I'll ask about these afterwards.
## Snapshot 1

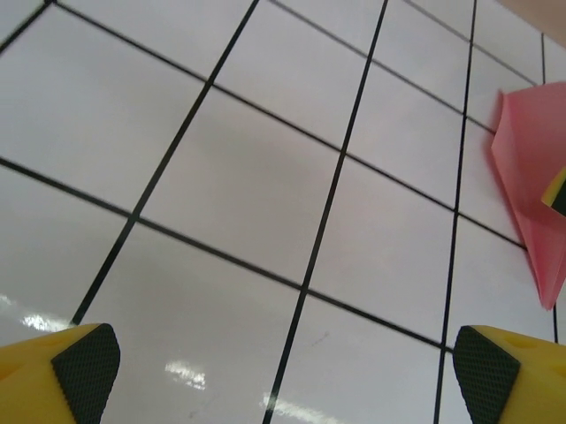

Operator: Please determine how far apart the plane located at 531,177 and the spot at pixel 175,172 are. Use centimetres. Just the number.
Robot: 28.4
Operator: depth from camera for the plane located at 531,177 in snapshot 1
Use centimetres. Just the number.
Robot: 28.9
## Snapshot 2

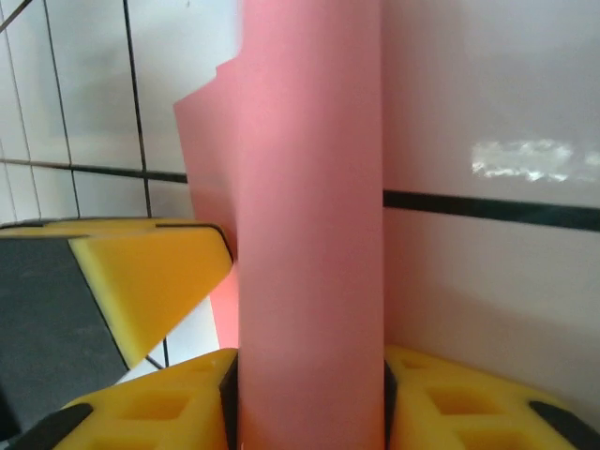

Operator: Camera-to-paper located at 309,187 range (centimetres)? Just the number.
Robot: 6.6
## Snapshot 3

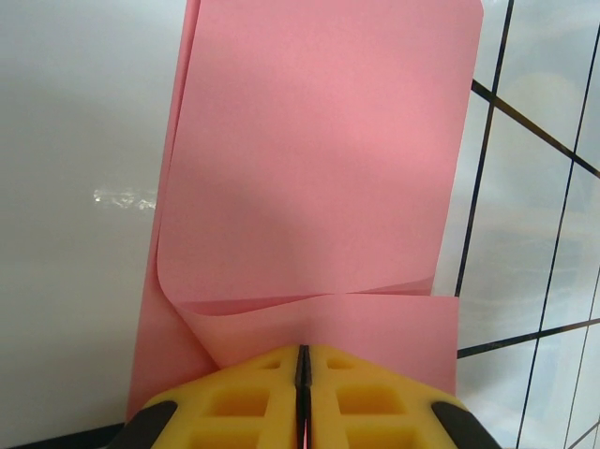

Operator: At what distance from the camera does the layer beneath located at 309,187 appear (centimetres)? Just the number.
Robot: 8.9
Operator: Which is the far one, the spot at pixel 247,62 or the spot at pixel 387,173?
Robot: spot at pixel 387,173
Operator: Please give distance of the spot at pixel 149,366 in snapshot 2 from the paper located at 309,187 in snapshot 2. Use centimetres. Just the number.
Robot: 18.0
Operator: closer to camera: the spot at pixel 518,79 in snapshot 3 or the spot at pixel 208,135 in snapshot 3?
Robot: spot at pixel 208,135 in snapshot 3
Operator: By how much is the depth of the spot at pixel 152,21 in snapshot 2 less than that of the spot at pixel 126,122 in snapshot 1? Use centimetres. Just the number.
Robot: 5.7
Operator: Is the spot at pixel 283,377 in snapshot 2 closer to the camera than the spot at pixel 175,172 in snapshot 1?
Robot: Yep
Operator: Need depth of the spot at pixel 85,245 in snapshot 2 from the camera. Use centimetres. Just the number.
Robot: 8.7
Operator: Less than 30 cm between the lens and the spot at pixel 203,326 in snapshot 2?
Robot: Yep
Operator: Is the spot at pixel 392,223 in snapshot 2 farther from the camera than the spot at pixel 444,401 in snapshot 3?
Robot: Yep
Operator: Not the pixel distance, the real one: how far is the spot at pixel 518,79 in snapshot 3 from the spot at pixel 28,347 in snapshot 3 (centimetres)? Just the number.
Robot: 17.8
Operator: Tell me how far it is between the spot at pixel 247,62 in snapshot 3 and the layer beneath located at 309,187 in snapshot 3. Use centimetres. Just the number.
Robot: 3.1
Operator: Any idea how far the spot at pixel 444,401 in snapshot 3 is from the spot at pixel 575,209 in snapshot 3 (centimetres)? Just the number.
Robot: 20.8
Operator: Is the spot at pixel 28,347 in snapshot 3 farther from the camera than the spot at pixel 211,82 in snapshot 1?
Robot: Nope
